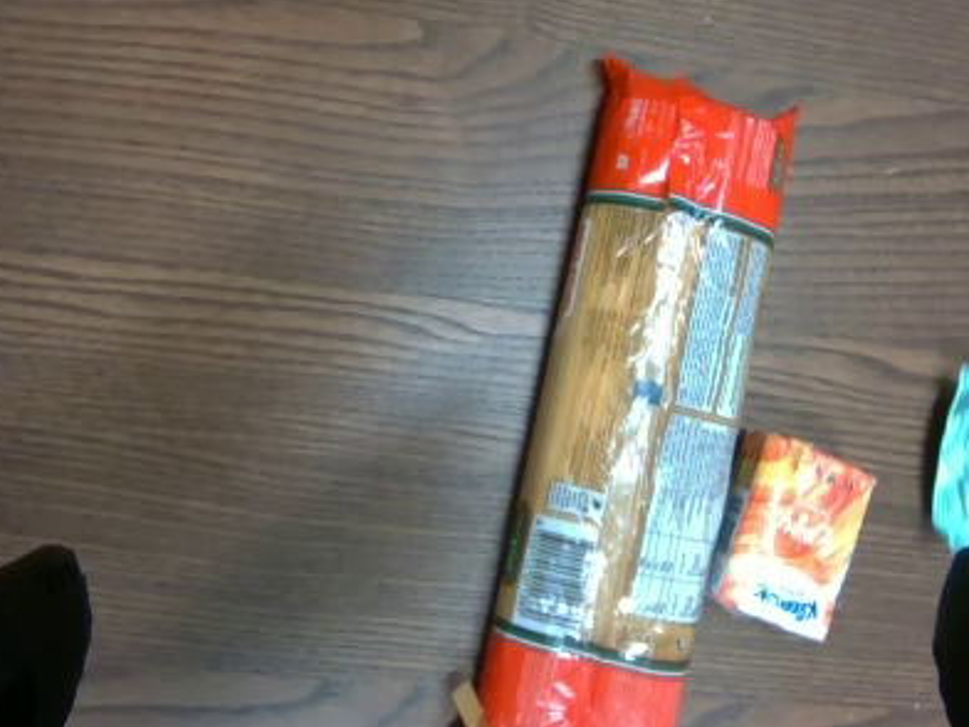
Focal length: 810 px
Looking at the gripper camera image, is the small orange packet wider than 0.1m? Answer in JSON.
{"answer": false}

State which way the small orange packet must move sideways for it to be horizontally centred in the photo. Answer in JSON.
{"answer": "left"}

